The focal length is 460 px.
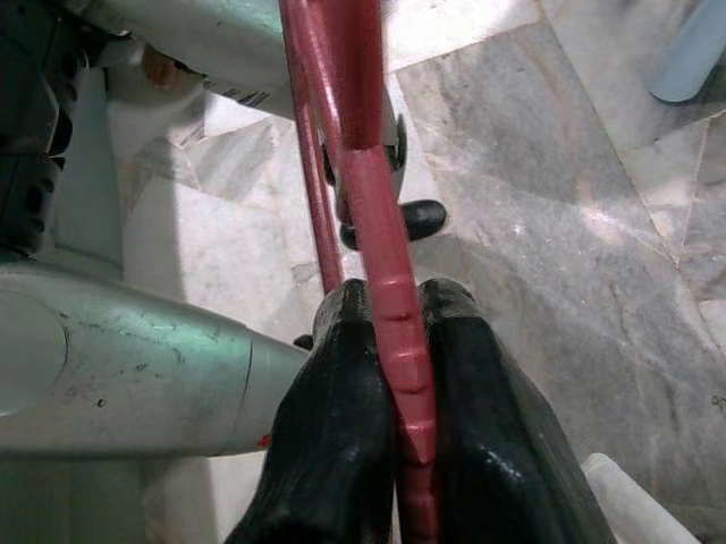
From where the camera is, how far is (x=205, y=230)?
905 millimetres

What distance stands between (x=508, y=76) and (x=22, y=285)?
838mm

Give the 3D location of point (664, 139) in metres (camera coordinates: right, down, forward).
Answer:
(0.493, -0.209, 0.750)

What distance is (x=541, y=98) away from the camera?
2.663 ft

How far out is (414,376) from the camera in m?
0.062

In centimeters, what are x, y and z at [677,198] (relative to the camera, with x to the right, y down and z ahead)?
(49.8, -10.8, 72.5)

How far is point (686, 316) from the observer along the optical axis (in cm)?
68.5

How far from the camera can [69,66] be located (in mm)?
248

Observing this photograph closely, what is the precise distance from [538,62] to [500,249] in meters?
0.361

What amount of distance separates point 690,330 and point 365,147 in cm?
79.1

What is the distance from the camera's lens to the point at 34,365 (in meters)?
0.199

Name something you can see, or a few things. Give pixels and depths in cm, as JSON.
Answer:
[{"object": "bar", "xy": [374, 204], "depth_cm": 6.6}]

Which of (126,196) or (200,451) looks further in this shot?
(126,196)

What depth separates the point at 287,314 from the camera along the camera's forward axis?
0.818 m

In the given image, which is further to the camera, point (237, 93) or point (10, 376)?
point (237, 93)

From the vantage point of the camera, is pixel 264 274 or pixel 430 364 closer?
pixel 430 364

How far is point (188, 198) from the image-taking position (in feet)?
3.059

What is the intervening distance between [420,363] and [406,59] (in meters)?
0.934
